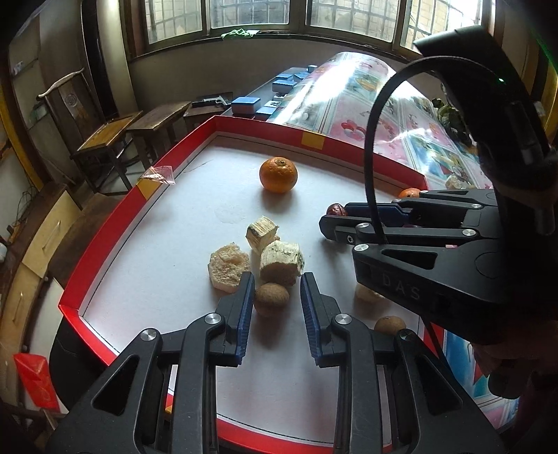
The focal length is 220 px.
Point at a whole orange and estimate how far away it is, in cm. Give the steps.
Position in the image: (278, 174)
Endpoints: (259, 175), (297, 175)
Size in pixels = 297 - 259 = 38 px
Real size ~ 3.3 cm
Distance from the camera = focal length * real size / size in pixels = 220 * 3.3 / 38 = 19.1 cm
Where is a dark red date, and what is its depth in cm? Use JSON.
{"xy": [335, 209], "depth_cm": 16.6}
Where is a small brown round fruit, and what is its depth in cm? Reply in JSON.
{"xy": [271, 298], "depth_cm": 11.3}
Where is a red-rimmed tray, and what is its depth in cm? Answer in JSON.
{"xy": [104, 241], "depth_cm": 13.2}
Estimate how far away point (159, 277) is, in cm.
14.0
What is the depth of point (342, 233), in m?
0.14
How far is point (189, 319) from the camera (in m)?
0.12
